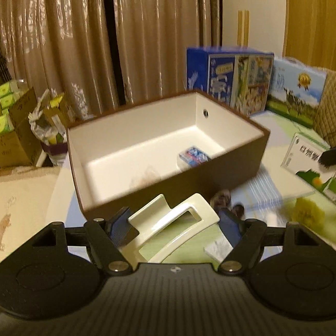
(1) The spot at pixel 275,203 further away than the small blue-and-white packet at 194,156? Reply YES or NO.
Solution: NO
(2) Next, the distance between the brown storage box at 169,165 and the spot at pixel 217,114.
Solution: 16.9 cm
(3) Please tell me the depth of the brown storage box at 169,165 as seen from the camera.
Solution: 43.8 cm
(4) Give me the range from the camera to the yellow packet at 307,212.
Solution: 28.0 cm
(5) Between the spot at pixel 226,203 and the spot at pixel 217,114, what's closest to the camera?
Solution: the spot at pixel 226,203
